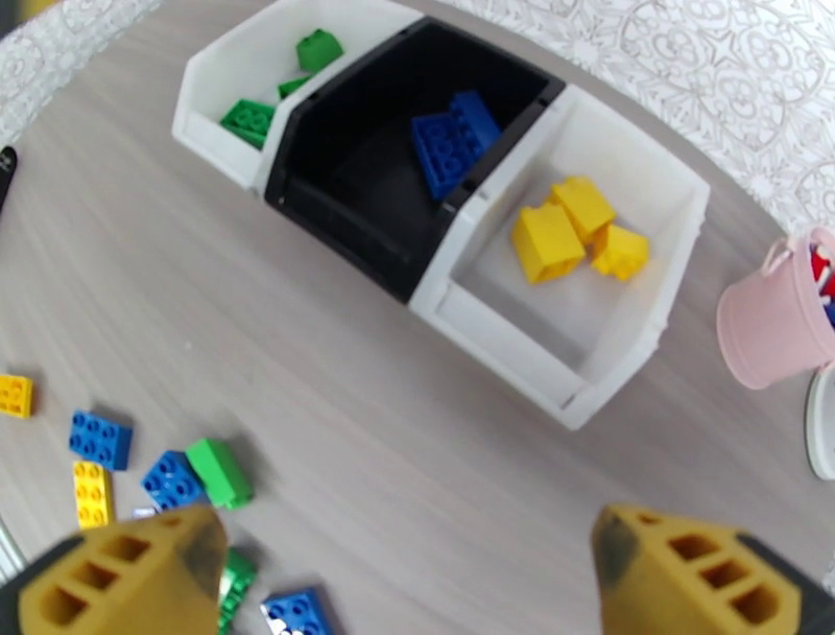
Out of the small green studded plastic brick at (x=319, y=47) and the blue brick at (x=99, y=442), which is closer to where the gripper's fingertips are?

The blue brick.

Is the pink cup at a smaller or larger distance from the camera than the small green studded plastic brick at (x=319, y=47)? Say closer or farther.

Closer.

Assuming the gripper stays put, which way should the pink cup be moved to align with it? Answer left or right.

Left.

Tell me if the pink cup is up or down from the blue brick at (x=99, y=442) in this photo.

Up.

